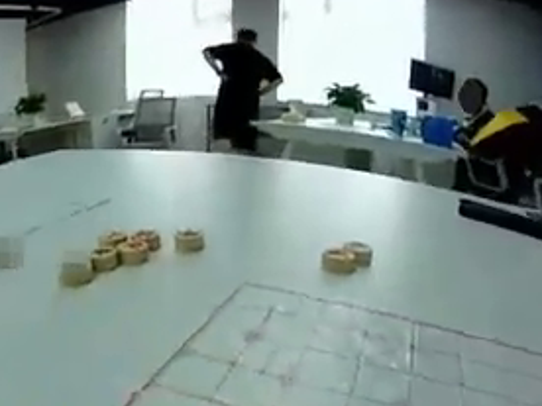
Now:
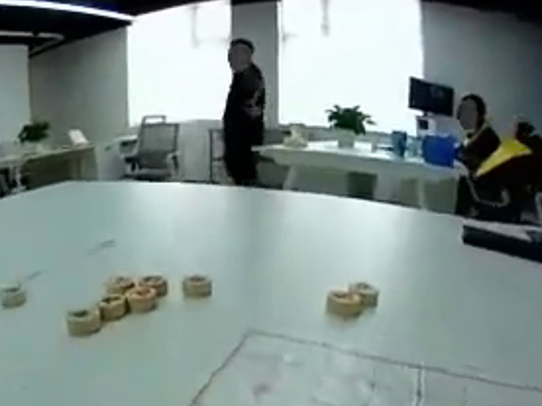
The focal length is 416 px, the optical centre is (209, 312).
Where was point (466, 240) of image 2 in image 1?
[463, 212]
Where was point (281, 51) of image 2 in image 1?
[282, 29]
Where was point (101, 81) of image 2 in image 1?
[99, 54]
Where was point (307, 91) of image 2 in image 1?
[307, 69]
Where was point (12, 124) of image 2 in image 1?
[9, 96]
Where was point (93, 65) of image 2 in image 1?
[91, 39]
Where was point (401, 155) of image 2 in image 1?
[400, 134]
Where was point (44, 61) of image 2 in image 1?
[42, 34]
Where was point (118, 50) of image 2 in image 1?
[117, 24]
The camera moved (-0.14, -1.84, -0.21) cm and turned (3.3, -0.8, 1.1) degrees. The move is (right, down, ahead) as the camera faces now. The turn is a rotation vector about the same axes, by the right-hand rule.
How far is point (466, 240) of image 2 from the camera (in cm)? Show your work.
Same point in image 1: (463, 212)
Lens distortion: too large to triangulate
Depth: about 51.7 cm
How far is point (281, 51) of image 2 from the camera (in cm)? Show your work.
Same point in image 1: (282, 29)
Lens distortion: too large to triangulate
Depth: about 413.4 cm
